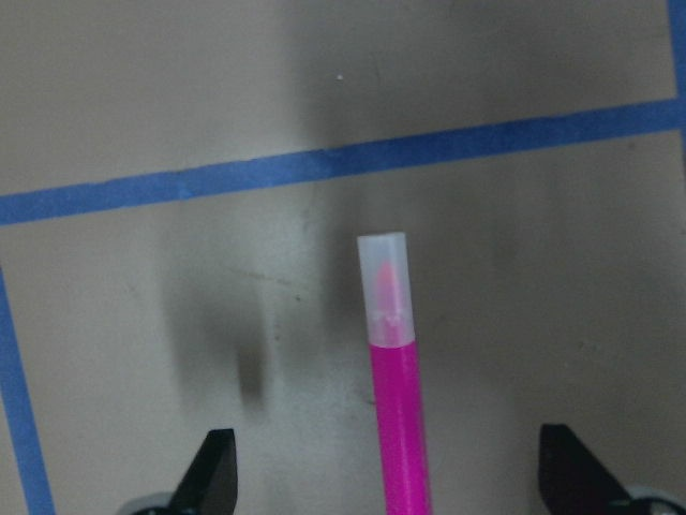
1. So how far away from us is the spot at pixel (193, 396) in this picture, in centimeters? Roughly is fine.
18cm.
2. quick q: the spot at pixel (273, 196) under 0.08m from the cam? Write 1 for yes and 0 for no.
0
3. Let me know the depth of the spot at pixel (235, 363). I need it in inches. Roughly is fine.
7in.
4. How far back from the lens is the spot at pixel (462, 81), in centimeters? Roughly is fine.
16cm.
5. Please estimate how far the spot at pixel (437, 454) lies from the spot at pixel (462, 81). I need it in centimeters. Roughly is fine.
13cm.
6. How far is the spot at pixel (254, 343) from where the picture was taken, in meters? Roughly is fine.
0.17m.
